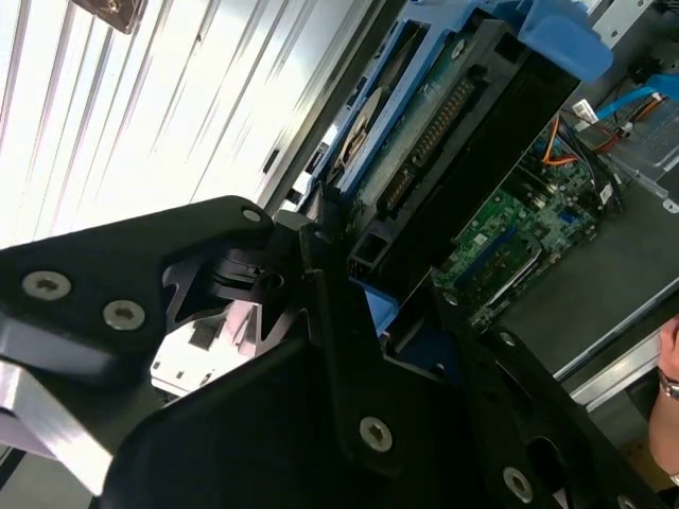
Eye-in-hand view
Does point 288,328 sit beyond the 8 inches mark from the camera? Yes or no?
no
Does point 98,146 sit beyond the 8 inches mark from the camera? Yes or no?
yes
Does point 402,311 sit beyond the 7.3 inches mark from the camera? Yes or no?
no
